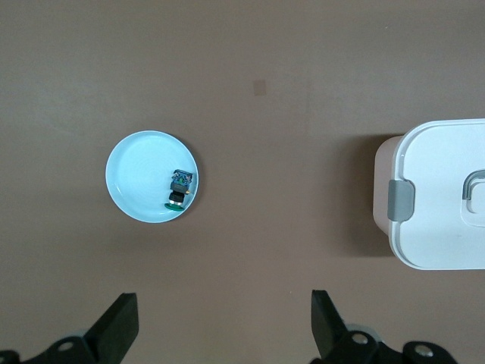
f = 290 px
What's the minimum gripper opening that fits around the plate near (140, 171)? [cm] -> 18.5 cm
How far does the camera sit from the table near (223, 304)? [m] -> 0.640 m
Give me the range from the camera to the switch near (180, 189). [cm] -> 57.2 cm
